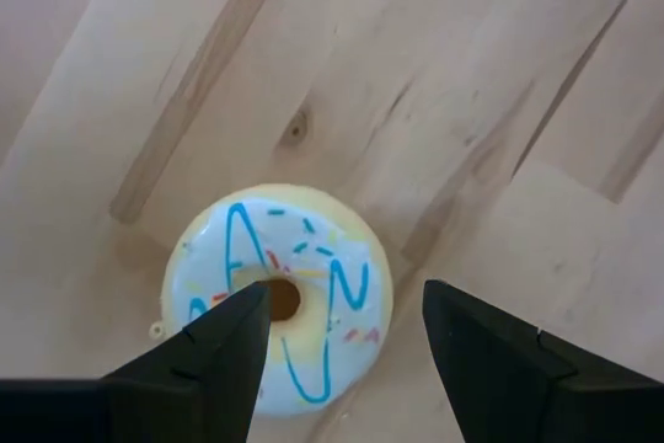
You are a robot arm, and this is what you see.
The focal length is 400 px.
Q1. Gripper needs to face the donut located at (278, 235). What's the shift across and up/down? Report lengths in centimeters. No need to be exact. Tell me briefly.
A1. Approximately 2 cm to the left and 1 cm up.

